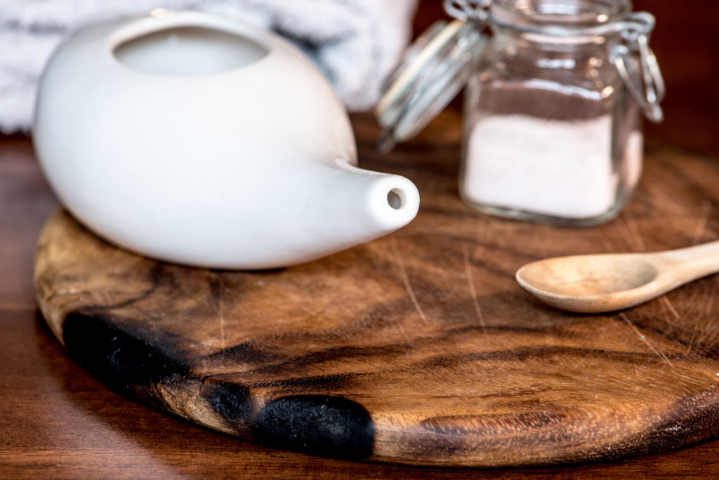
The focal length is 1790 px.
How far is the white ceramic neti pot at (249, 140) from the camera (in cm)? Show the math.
Edge pixels: (33, 143), (419, 191)
Actual size ≈ 12.1 cm
Size in the image = √((419 − 33)² + (191 − 143)²) = 389 px
Depth = focal length × actual size / size in the image = 1790 × 12.1 / 389 = 55.7 cm
